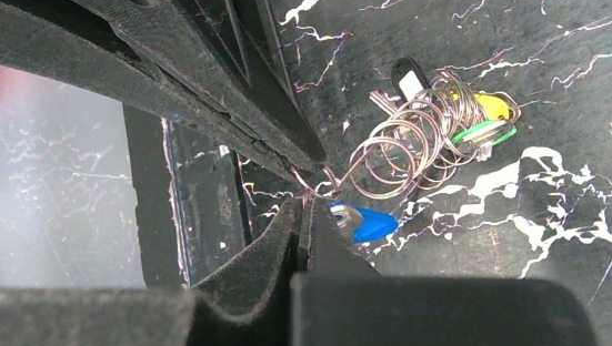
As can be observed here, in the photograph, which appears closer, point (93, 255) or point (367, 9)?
point (367, 9)

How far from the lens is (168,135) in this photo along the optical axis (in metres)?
0.42

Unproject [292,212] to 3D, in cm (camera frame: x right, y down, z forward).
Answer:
(-0.3, 1.0, 12.9)

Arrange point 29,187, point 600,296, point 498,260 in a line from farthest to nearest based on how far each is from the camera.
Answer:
1. point 29,187
2. point 498,260
3. point 600,296

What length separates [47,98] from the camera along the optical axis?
550 mm

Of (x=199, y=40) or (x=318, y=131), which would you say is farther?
(x=318, y=131)

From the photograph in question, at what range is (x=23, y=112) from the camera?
58.0cm

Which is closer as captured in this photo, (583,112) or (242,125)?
(242,125)

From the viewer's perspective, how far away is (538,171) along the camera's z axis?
24.9 centimetres

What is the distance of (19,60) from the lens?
13.0 cm

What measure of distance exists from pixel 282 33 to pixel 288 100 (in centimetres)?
20.3

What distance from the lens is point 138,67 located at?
13.9cm

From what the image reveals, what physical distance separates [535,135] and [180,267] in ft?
0.93

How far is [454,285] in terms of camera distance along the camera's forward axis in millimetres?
34

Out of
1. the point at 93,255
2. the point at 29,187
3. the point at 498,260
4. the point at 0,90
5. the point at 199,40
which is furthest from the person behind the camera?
the point at 0,90

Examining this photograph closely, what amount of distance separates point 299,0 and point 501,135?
0.588 ft

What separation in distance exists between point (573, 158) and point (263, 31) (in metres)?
0.17

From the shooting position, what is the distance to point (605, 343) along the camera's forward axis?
228 millimetres

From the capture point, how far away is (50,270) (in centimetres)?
52.0

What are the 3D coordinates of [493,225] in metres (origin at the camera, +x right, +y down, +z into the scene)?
(0.103, 0.029, 0.261)

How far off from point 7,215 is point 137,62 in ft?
1.79

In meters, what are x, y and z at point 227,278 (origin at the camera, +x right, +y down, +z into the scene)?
(-0.013, 0.018, 0.084)

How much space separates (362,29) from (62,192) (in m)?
0.37
